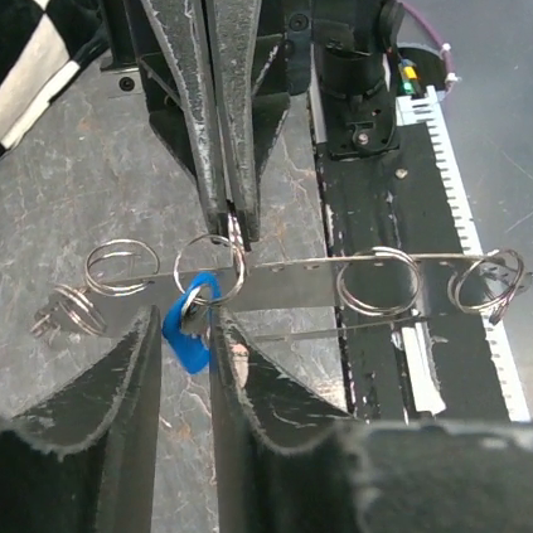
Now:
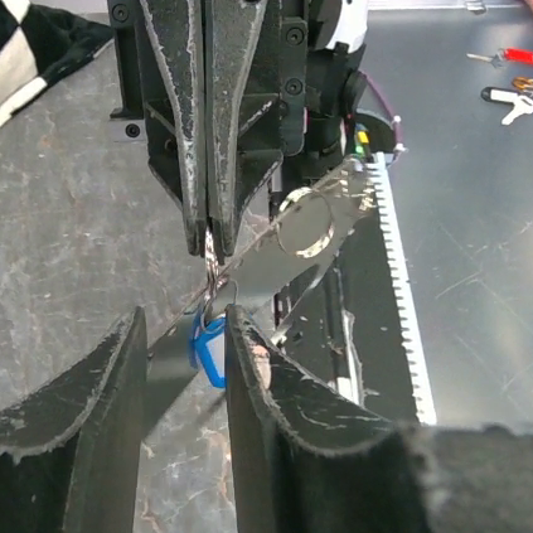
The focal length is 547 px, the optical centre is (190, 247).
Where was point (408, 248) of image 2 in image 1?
[470, 184]
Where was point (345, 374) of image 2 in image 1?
[410, 324]
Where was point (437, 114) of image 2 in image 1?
[492, 34]
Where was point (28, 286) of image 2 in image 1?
[81, 267]
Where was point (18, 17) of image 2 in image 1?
[42, 3]
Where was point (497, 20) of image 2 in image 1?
out of view
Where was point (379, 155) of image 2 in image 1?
[430, 89]
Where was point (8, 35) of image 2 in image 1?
[34, 24]
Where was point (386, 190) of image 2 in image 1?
[440, 126]
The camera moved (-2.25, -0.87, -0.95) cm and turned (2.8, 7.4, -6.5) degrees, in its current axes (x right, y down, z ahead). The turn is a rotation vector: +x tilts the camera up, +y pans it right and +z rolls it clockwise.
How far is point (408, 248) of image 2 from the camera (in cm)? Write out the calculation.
Match in image 1: (470, 184)
Lens distortion: small
Corrected for the turn = (470, 184) rotated by (-2.8, -7.4, 6.5) degrees = (389, 240)
Disparity in x = 389 - 408 = -19 px
Pixels from centre = 389 - 190 = 199 px
Depth = (focal length · move right - pixels from centre · move ahead) / disparity = (547 · (-2.25) - 199 · (-0.95)) / (-19) = (-1230.75 - (-189.05)) / (-19) = -1041.7 / (-19) = 54.8 cm
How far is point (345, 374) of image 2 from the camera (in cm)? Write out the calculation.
Match in image 1: (410, 324)
Lens distortion: small
Corrected for the turn = (410, 324) rotated by (-2.8, -7.4, 6.5) degrees = (322, 368)
Disparity in x = 322 - 345 = -23 px
Pixels from centre = 322 - 190 = 132 px
Depth = (focal length · move right - pixels from centre · move ahead) / disparity = (547 · (-2.25) - 132 · (-0.95)) / (-23) = (-1230.75 - (-125.4)) / (-23) = -1105.35 / (-23) = 48.1 cm
